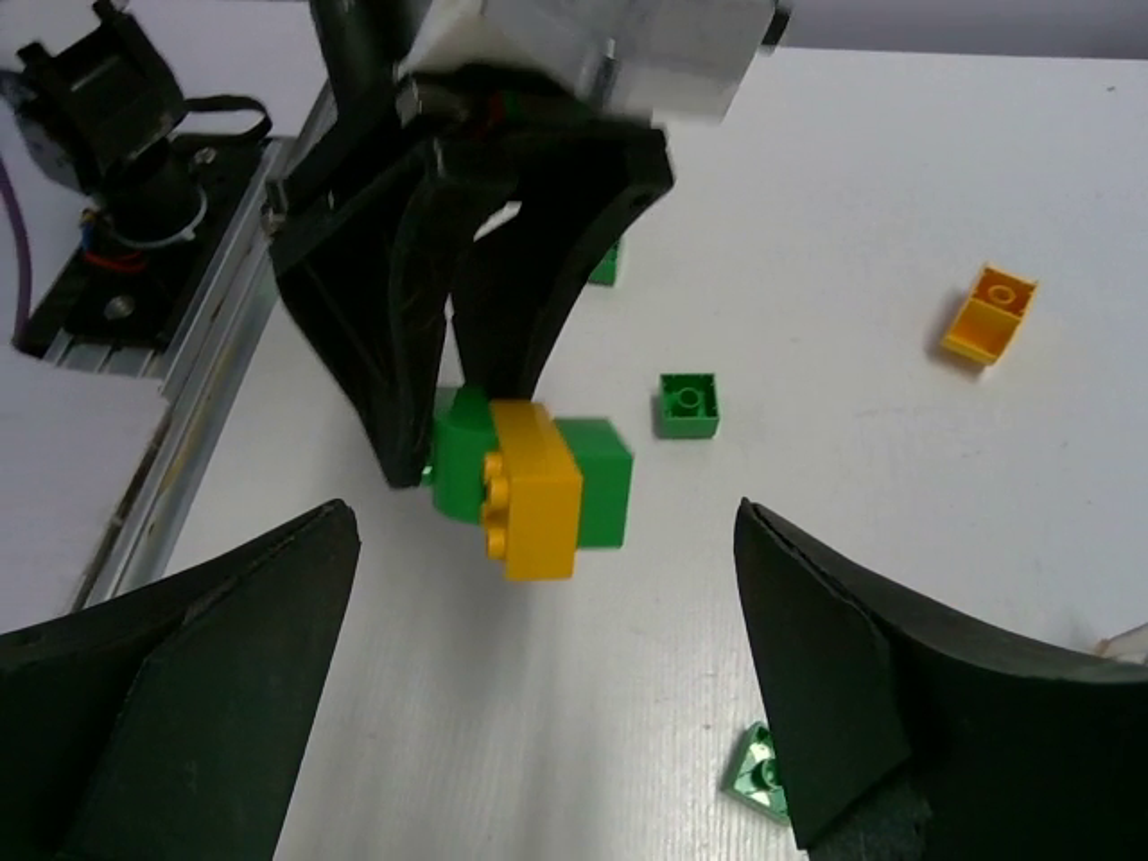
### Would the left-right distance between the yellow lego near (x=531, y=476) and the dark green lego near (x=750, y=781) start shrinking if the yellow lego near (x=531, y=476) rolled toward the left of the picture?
No

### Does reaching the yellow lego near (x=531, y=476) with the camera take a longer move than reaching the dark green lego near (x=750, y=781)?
No

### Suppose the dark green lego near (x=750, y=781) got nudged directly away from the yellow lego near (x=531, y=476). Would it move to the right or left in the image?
Right

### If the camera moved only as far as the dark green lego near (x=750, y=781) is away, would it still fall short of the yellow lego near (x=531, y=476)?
No

